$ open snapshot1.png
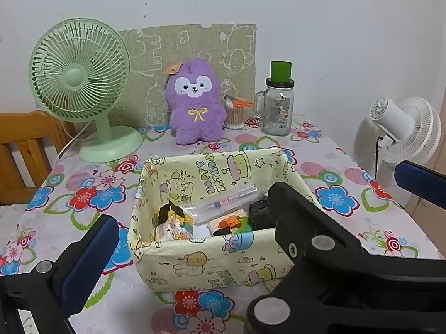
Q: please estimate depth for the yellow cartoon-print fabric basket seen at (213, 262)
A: 20.6 cm.
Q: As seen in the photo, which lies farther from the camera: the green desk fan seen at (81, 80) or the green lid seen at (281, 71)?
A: The green lid.
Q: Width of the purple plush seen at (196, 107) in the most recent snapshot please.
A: 13.6 cm.
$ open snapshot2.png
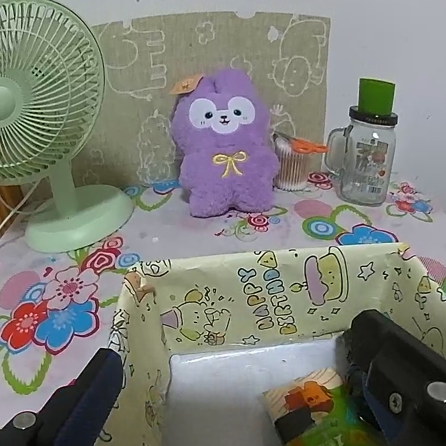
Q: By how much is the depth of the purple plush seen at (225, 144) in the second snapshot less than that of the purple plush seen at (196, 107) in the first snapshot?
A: 13.7 cm.
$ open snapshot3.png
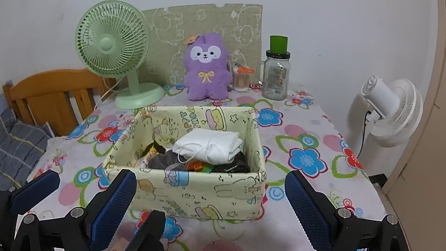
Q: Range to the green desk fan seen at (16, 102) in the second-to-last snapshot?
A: 23.8 cm.
